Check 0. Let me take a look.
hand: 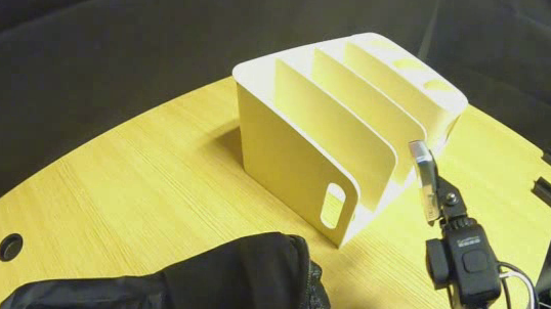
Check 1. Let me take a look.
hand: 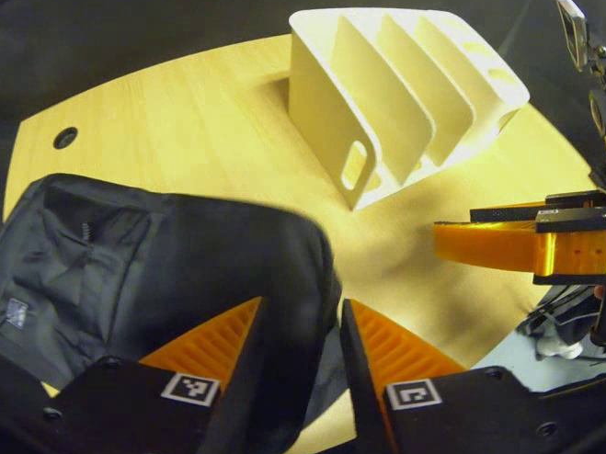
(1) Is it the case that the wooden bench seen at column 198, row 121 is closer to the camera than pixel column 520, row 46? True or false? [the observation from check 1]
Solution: True
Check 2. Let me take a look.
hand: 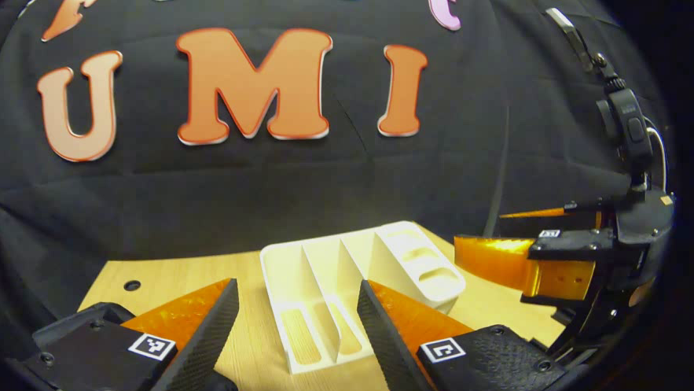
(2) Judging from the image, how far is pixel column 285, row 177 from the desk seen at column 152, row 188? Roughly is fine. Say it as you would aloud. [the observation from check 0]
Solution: Two hundred fifteen millimetres
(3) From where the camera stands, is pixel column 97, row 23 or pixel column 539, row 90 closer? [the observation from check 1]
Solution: Pixel column 97, row 23
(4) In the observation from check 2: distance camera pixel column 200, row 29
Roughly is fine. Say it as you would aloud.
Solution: Three hundred thirty-eight millimetres
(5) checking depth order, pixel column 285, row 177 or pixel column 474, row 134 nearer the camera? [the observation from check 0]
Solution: Pixel column 285, row 177
